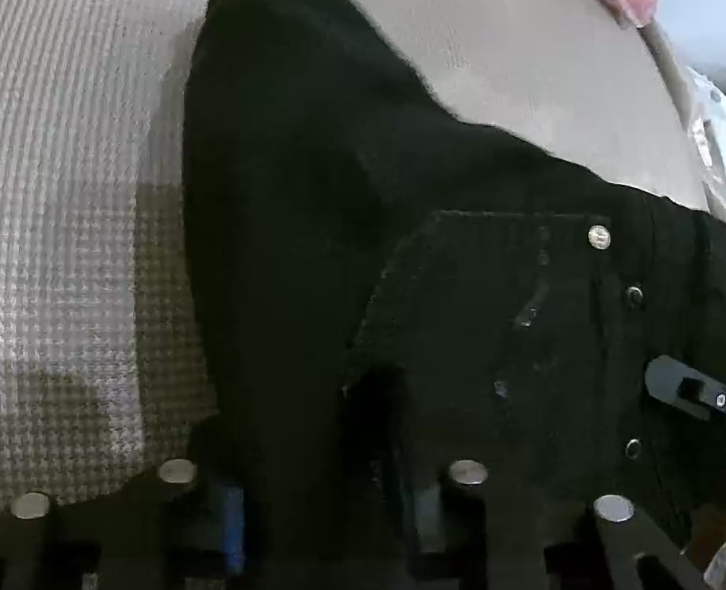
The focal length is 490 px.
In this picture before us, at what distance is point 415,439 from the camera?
3.69 inches

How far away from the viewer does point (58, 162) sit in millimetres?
108

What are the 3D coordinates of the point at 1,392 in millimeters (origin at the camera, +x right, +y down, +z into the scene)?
(-85, 26, 92)

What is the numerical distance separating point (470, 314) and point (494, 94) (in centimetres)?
14.8

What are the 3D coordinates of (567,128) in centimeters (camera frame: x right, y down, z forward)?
(13.3, -10.3, 28.2)

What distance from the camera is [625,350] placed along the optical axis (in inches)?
6.85

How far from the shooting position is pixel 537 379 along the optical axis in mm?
153

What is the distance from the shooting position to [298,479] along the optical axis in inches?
4.06

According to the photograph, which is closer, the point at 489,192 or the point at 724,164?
the point at 489,192

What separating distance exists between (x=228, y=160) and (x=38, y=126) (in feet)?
0.192

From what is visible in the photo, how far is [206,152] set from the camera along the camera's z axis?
10.3 centimetres

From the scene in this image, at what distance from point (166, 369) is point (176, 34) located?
105 mm

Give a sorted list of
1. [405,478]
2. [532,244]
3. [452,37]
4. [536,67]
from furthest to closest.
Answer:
[536,67] → [452,37] → [532,244] → [405,478]

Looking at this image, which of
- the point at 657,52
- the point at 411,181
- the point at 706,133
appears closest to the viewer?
the point at 411,181

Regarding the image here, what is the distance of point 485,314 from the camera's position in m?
0.146

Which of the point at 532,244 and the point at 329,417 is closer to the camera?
the point at 329,417

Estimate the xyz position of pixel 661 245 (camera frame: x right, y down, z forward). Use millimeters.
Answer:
(133, -19, 188)

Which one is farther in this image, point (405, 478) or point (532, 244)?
point (532, 244)

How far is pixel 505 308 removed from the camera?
5.88 inches

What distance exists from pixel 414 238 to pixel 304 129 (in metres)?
0.042

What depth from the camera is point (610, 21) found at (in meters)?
0.446

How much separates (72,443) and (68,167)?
0.234 ft

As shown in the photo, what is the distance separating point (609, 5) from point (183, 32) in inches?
21.36
